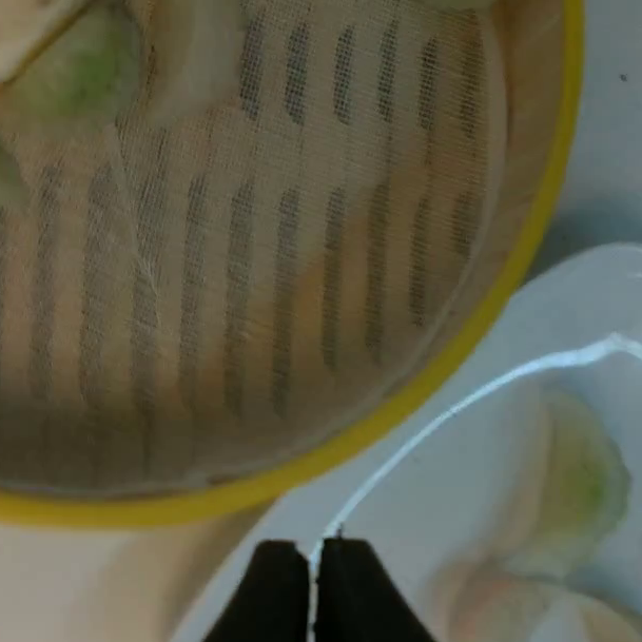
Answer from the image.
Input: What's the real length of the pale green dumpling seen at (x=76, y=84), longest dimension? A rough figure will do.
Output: Around 4cm long.
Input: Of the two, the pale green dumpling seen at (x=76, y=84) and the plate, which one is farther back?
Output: My answer is the plate.
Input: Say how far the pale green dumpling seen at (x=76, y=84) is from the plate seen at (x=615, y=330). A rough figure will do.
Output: Looks like 19cm.
